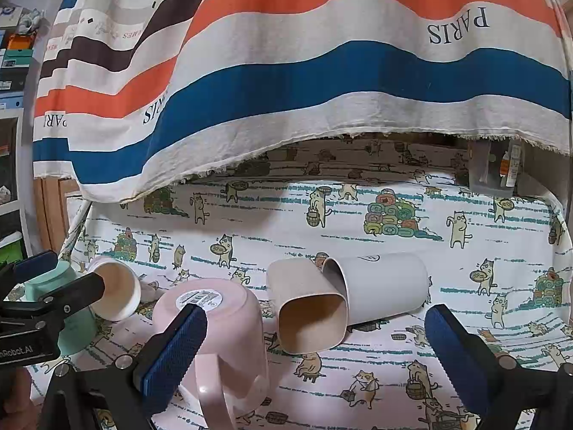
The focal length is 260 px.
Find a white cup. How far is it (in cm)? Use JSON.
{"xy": [384, 285], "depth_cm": 26.8}
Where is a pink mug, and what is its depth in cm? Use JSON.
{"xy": [227, 375], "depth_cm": 14.6}
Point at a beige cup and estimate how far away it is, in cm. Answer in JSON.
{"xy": [310, 308], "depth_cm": 30.0}
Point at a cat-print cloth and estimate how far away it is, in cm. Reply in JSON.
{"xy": [370, 414], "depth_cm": 16.7}
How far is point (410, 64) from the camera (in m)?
0.275
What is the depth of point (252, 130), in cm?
27.9
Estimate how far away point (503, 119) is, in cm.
23.3
